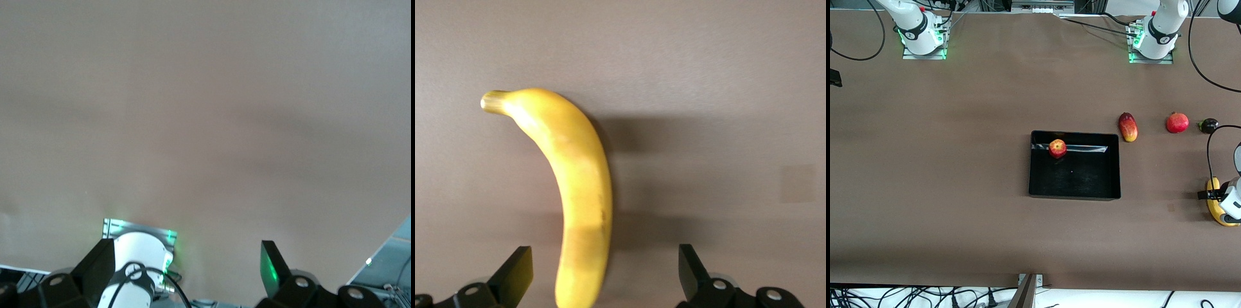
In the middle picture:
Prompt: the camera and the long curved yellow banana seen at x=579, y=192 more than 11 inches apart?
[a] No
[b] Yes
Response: a

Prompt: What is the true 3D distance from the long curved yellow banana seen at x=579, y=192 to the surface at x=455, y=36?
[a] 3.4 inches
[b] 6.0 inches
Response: b

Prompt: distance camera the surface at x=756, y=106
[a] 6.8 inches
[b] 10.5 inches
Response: a

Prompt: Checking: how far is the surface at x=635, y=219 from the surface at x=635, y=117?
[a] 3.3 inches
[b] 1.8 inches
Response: a

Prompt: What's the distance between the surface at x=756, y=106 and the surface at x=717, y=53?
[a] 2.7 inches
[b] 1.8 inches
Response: b

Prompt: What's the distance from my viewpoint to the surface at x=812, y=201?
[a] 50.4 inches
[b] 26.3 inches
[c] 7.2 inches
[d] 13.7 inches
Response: c

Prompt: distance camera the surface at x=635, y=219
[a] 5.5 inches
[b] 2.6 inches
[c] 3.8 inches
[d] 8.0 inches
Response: d

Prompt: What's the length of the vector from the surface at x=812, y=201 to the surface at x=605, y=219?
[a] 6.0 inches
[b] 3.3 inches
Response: a

